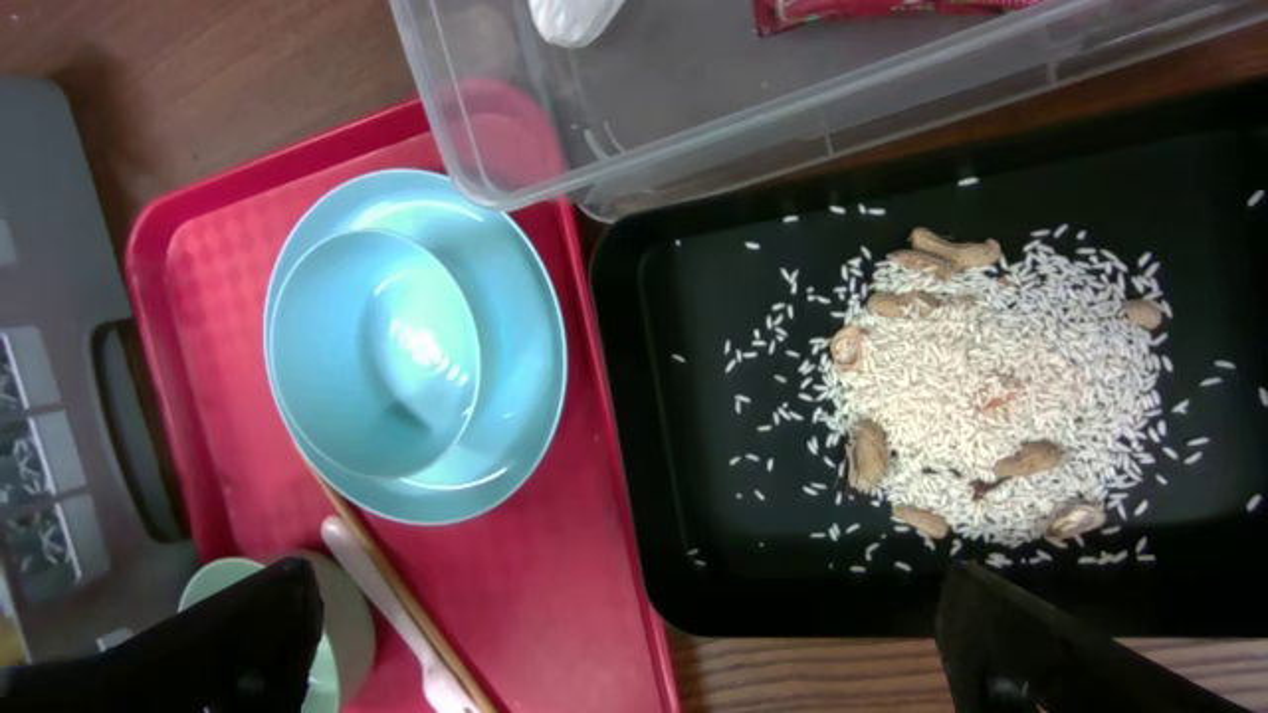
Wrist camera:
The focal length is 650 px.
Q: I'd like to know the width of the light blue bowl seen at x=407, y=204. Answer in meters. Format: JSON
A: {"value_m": 0.151}
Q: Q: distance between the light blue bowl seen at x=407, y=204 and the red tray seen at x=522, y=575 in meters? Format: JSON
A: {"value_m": 0.207}
